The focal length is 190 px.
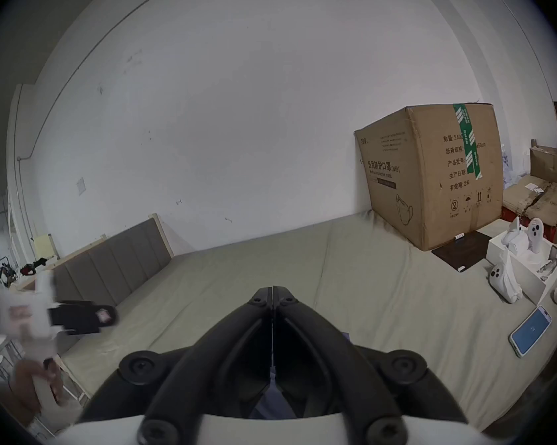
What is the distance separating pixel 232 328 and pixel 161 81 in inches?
64.02

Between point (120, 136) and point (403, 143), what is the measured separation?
1.915m

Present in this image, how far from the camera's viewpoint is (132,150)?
1.131 metres

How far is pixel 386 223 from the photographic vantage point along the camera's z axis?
0.853 m

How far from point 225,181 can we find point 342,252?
2.727ft

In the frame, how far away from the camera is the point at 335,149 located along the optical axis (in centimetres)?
103.3

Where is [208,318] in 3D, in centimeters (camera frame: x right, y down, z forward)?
(-23.1, 32.8, 55.7)

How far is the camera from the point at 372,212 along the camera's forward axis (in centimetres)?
105.5

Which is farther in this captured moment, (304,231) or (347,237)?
(304,231)

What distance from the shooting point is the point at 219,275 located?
853 mm

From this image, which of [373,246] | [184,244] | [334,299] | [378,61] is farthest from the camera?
[184,244]

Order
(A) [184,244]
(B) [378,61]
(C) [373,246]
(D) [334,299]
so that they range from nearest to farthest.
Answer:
(D) [334,299], (C) [373,246], (B) [378,61], (A) [184,244]

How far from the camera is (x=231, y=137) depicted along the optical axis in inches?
41.77

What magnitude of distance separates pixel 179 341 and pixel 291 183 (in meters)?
0.981

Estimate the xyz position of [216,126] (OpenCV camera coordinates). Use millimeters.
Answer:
(-393, -609, 1044)

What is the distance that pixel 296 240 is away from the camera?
1.003 metres

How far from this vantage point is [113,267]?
0.787m

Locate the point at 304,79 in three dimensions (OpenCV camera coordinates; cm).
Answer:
(16.7, -85.1, 90.6)

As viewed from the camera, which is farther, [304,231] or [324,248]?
[304,231]

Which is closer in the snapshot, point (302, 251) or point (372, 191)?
point (302, 251)

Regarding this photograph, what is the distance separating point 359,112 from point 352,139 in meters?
0.182

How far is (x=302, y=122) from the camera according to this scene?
3.278 ft

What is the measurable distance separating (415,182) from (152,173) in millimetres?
1586
